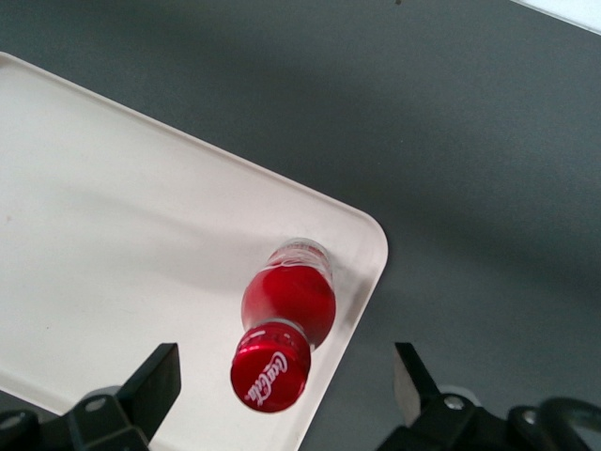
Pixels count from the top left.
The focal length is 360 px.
Operator: Give the depth of the spot at pixel (548,151) relative to the camera.
Robot: 296 mm
Operator: Is the coke bottle located at (286,324) less than 310 mm from the camera?
Robot: yes
Operator: Say how far the spot at pixel (548,151) is from the tray located at (141,244).
Robot: 350 mm
Operator: In three-dimensional space, how far apart are the coke bottle located at (286,324) and the spot at pixel (415,80)?
Robot: 240 mm
Operator: Distance, the spot at pixel (145,293) to the spot at pixel (376,251)?
Robot: 201 mm
